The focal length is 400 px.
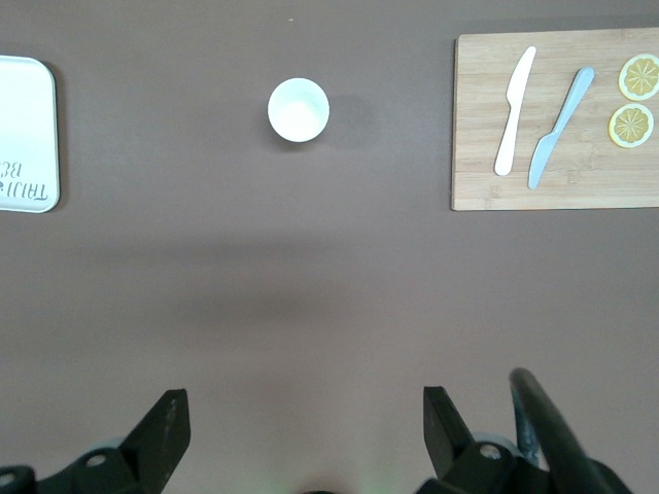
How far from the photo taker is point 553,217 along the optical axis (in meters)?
0.584

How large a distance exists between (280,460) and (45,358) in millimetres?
424

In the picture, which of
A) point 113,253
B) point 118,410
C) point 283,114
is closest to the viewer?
point 283,114

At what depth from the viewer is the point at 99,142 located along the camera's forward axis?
0.588 meters

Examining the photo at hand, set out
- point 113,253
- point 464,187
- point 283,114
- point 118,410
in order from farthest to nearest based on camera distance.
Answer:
point 118,410, point 113,253, point 464,187, point 283,114

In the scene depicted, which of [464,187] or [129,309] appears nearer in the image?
[464,187]

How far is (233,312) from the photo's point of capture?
0.626 m

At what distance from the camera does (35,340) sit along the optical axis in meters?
0.646

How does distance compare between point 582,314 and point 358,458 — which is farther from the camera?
point 358,458

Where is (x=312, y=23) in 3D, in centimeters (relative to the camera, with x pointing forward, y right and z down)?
(55.1, -2.7, -31.4)

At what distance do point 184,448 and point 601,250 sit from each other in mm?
643

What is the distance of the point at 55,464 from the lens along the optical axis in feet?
2.245

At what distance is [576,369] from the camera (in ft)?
2.047

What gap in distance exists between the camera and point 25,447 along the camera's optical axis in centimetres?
68.0

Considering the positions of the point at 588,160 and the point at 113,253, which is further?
the point at 113,253

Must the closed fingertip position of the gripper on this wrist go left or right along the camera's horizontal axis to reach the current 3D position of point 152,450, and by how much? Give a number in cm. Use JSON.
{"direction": "left", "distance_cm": 4.3}

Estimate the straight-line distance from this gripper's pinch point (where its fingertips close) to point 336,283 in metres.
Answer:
0.450

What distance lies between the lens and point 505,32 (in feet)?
1.784

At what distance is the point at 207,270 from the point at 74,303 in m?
0.227

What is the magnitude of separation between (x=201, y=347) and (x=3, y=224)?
36.0 cm

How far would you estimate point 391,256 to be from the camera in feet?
1.978

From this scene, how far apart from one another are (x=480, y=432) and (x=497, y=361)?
12.1cm

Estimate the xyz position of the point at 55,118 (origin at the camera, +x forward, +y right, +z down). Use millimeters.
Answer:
(582, -409, -192)

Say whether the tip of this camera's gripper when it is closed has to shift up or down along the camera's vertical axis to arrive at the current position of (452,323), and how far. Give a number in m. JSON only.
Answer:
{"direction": "down", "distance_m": 0.057}

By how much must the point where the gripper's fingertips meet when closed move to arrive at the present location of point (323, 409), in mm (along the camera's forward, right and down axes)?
(486, -3, 203)

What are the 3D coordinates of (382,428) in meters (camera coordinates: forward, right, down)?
(0.652, 0.083, 0.296)

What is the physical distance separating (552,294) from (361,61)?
44.8cm
